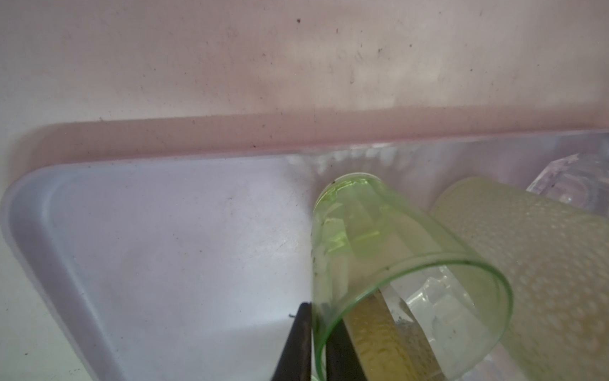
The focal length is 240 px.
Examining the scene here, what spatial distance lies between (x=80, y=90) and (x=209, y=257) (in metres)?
0.096

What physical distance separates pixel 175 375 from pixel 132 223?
12.6cm

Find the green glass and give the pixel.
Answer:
[381, 238]

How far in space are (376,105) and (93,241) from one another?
0.165 meters

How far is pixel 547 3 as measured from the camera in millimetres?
119

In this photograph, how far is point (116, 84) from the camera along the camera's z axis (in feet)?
0.347

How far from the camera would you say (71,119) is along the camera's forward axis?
0.109m

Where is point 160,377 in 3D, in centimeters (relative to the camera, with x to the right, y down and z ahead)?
(-10.6, 12.9, 18.6)

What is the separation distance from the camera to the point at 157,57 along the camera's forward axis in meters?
0.104

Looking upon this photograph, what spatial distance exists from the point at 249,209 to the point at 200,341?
0.107 meters

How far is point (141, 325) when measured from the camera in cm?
16.2

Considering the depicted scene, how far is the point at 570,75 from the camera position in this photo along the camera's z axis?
0.452ft

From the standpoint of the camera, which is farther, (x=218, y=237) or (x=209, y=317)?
(x=209, y=317)

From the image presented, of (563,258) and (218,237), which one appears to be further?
(218,237)

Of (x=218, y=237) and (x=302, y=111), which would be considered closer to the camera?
(x=302, y=111)

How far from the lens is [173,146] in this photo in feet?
0.391

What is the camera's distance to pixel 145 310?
0.517 feet

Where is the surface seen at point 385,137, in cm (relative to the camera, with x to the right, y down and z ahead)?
(4.7, -2.9, 13.5)
